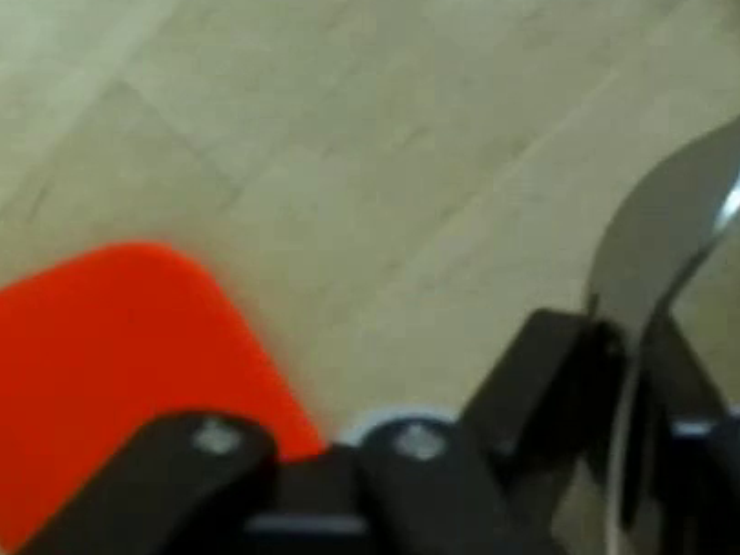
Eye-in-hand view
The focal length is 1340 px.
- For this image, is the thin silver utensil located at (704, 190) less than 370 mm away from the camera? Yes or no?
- Yes.
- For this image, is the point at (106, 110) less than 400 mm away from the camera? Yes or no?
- Yes.
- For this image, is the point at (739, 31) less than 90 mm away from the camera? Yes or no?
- No.
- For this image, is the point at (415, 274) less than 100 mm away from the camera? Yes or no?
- No.
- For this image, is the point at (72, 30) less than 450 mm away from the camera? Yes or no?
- Yes.
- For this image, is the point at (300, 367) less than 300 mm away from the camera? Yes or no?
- Yes.
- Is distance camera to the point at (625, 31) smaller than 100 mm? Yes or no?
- No.
